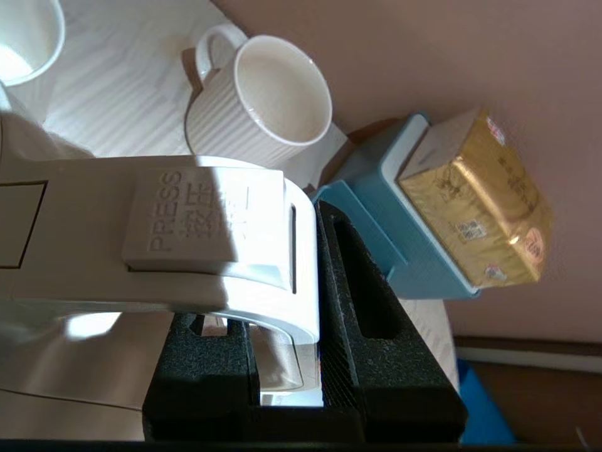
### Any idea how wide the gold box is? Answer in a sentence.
I'd say 96 mm.

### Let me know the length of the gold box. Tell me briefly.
166 mm end to end.

